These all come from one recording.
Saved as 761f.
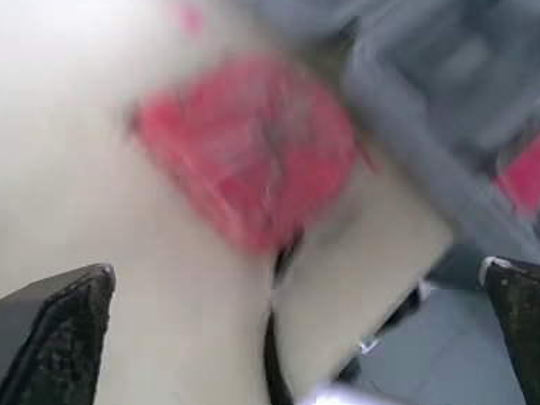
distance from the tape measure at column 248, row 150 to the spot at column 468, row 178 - 75 mm
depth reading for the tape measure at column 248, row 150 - 177 mm
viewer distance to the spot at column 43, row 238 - 155 mm
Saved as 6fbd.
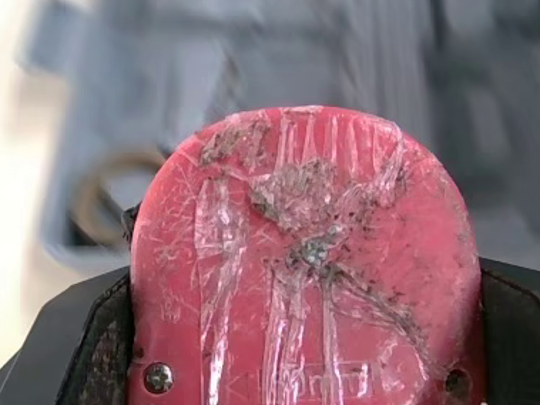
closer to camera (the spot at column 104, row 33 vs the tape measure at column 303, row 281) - The tape measure at column 303, row 281
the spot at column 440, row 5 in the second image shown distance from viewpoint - 221 mm
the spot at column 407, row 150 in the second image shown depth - 98 mm
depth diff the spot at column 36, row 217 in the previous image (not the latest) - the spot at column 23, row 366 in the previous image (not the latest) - 95 mm
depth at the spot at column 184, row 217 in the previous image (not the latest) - 171 mm
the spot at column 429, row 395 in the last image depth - 85 mm
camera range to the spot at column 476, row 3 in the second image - 221 mm
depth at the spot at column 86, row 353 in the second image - 70 mm
